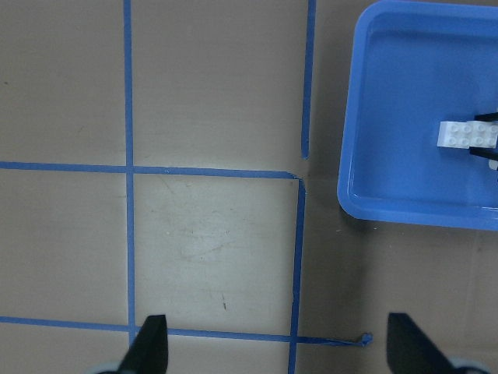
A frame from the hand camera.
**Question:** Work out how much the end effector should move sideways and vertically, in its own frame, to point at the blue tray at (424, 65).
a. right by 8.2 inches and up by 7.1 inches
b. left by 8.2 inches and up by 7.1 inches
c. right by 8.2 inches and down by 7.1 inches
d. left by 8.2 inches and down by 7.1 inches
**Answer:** a

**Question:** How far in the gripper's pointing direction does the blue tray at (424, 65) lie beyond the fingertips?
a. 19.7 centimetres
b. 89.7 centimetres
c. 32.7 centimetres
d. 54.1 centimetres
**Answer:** c

